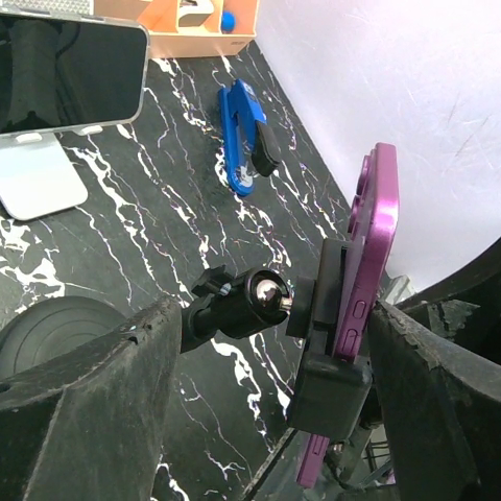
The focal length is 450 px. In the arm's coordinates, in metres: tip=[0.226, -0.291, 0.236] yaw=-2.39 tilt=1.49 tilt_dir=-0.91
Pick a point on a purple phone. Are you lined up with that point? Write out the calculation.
Purple phone: at (354, 313)
Going straight down, the gripper lands at: (11, 417)
Error right in the picture ≈ 0.007 m
Error up in the picture ≈ -0.008 m (measured parallel to the ground, though from here the point appears above the landing spot)
Picture right, in the arm's axes = (cos(yaw), sin(yaw)) = (cos(-2.39), sin(-2.39)) = (-0.731, -0.683)
Picture up, in the arm's axes = (-sin(yaw), cos(yaw)) = (0.683, -0.731)
Move = error right × picture right + error up × picture up = 0.007 × (-0.731, -0.683) + (-0.008) × (0.683, -0.731) = (-0.011, 0.001) m
Target = tip + move = (0.226, -0.291) + (-0.011, 0.001) = (0.215, -0.290) m
Length of the move = √((-0.011)² + 0.001²) = 0.011 m
Lined up (within 0.02 m)? 0.011 < 0.02, so yes
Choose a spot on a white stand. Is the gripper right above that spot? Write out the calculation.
White stand: at (25, 164)
Going straight down, the gripper lands at: (11, 417)
Error right in the picture ≈ -0.048 m (measured parallel to the ground, though from here the point appears right of the landing spot)
Error up in the picture ≈ 0.175 m
Picture right, in the arm's axes = (cos(yaw), sin(yaw)) = (cos(-2.39), sin(-2.39)) = (-0.731, -0.683)
Picture up, in the arm's axes = (-sin(yaw), cos(yaw)) = (0.683, -0.731)
Move = error right × picture right + error up × picture up = -0.048 × (-0.731, -0.683) + 0.175 × (0.683, -0.731) = (0.155, -0.095) m
Target = tip + move = (0.226, -0.291) + (0.155, -0.095) = (0.381, -0.386) m
Length of the move = √(0.155² + (-0.095)²) = 0.182 m
Lined up (within 0.02 m)? 0.182 ≥ 0.02, so no
